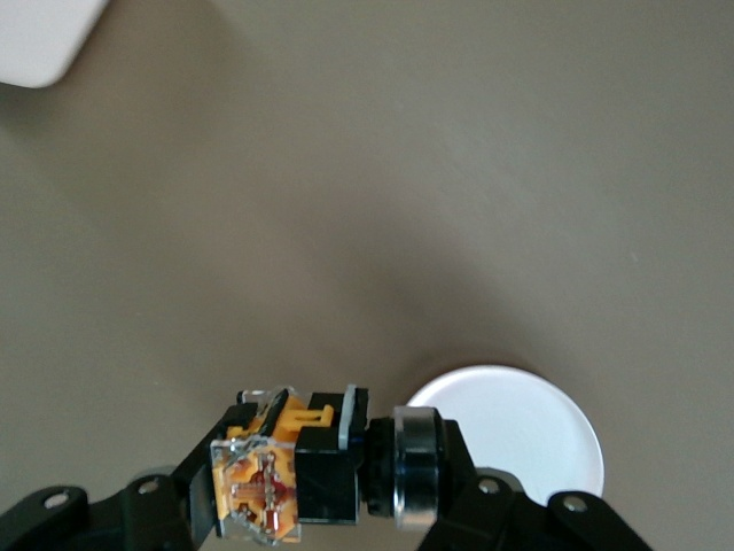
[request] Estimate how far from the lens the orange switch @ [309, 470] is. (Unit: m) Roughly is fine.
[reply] The camera is 0.12 metres from the orange switch @ [309, 470].
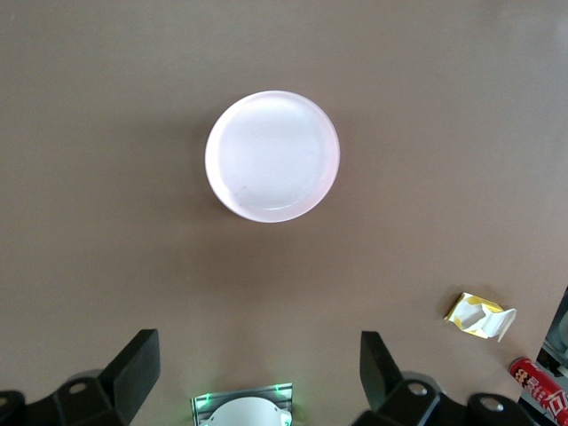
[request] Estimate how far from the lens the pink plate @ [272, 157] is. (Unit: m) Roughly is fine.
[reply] The camera is 0.49 metres from the pink plate @ [272, 157].
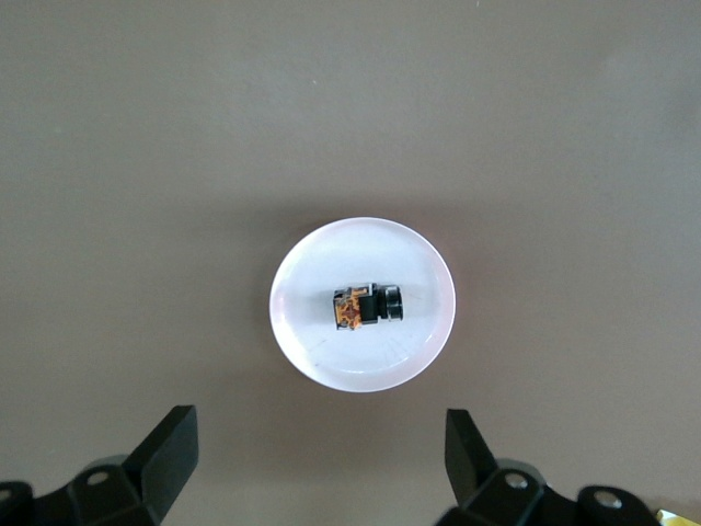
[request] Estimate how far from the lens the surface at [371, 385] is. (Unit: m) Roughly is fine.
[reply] The camera is 0.45 metres from the surface at [371, 385].
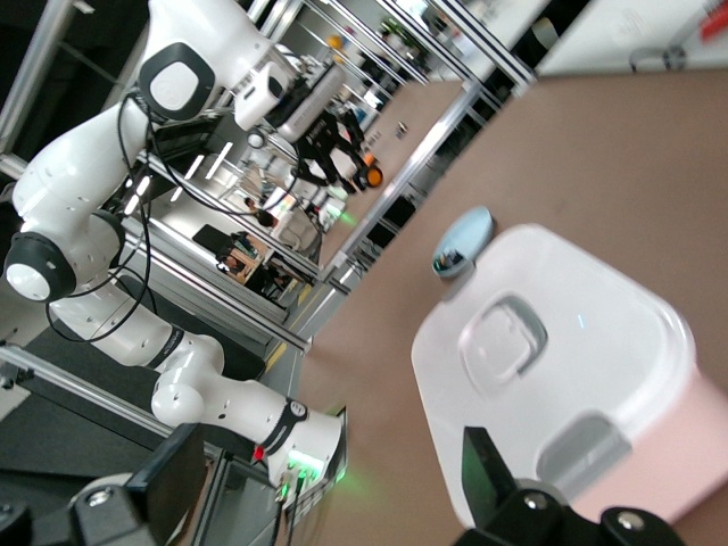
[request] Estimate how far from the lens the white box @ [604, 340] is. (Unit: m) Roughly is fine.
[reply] The camera is 0.34 metres from the white box @ [604, 340].
